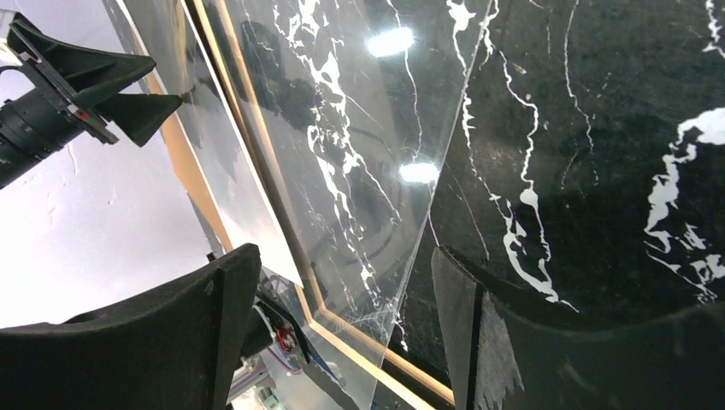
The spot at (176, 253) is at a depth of 75 cm.
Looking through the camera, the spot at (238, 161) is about 37 cm away.
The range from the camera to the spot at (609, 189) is 11 cm.
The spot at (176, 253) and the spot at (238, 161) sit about 48 cm from each other.
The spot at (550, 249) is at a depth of 14 cm.
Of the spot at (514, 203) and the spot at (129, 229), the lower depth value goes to the spot at (514, 203).
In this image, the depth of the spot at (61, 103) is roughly 36 cm.
